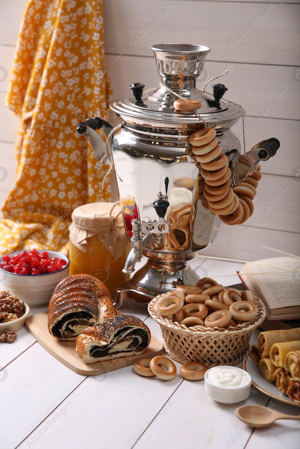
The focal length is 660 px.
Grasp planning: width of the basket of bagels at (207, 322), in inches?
7.0 inches
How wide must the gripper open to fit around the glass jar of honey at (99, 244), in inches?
4.5 inches
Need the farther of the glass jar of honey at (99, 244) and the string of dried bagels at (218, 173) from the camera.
the glass jar of honey
